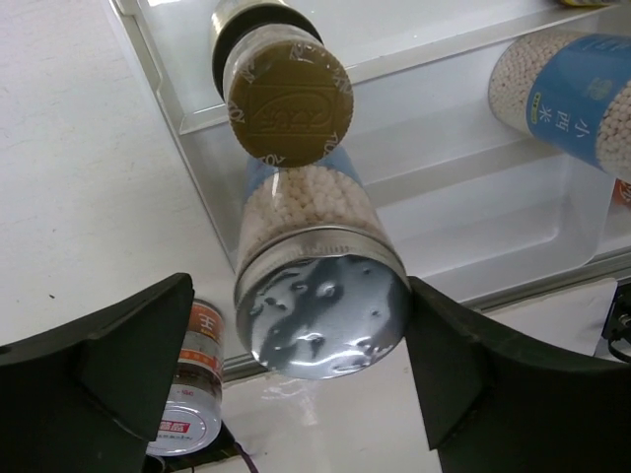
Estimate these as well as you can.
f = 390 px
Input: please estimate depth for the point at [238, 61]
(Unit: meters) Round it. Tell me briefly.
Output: That's 0.08 meters.
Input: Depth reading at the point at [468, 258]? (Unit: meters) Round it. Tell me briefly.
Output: It's roughly 0.33 meters from the lens.
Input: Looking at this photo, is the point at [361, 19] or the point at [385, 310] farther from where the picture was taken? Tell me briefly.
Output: Probably the point at [361, 19].
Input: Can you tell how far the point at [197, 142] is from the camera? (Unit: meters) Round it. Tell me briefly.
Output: It's roughly 0.23 meters from the lens.
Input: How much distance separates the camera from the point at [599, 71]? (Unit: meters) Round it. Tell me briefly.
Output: Somewhere near 0.17 meters.
